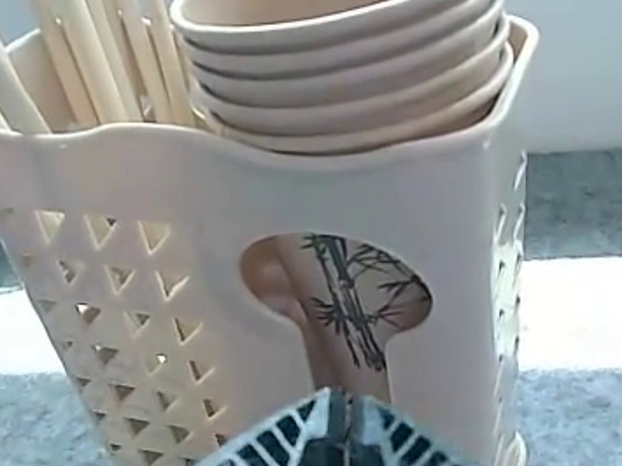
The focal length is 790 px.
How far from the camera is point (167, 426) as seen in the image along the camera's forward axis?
0.25 m

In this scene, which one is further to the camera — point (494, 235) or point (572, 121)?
point (572, 121)

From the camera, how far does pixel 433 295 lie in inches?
7.06

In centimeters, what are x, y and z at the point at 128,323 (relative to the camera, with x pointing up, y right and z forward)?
(-2.5, -5.1, 22.7)

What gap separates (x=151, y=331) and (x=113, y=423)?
0.05 m

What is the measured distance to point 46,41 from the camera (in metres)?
0.24

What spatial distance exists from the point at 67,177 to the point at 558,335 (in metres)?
0.22

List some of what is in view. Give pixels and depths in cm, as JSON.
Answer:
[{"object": "cream basket", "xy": [253, 298], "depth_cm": 20.2}]

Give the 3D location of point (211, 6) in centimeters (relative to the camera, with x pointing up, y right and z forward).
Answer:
(5.5, -2.4, 19.8)

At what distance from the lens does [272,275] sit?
0.20m

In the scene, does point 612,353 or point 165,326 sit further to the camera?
point 612,353

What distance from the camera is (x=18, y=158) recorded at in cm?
20.1

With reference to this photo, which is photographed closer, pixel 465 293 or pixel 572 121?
pixel 465 293

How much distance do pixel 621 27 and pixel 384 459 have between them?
0.38 m

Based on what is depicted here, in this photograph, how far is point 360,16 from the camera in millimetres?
148

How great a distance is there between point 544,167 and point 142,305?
1.011 ft

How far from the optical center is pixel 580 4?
0.42m

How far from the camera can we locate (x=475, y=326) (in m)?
0.19
